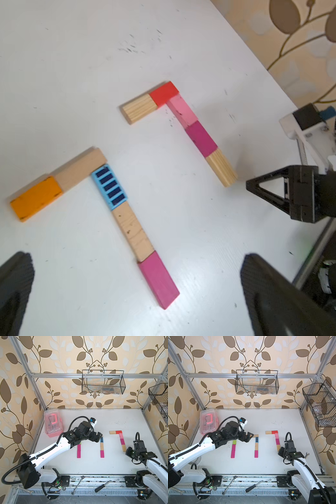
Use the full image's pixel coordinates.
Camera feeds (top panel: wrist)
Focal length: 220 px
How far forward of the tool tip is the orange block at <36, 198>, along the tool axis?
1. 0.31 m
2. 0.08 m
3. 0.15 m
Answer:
3
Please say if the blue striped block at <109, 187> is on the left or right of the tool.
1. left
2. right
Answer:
1
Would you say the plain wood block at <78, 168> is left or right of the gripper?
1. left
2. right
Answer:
1
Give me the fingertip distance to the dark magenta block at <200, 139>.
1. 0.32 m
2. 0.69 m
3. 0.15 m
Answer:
1
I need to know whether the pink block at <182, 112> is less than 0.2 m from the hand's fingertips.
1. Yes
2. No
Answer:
2
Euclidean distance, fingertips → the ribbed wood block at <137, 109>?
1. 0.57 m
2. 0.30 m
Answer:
2
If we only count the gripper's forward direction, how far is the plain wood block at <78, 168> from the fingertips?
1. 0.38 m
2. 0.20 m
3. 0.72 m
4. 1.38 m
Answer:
2
